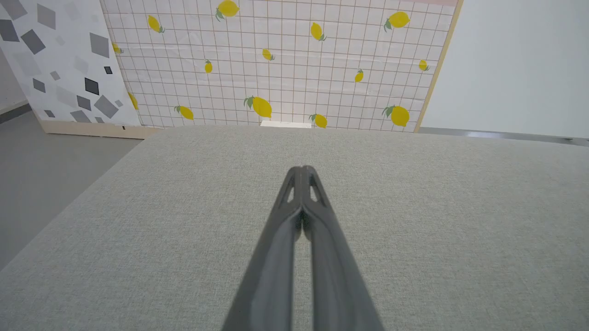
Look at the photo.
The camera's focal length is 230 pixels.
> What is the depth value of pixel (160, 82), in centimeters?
Roughly 90.3 centimeters.
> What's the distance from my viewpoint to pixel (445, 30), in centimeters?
I'd estimate 76.4 centimeters.
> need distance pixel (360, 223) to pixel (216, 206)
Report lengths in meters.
About 0.169 meters, straight-line.
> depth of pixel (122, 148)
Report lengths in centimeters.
Somewhere near 101.8 centimeters.
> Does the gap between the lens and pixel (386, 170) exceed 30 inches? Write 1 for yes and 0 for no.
0
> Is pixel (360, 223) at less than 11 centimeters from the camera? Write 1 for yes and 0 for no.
0
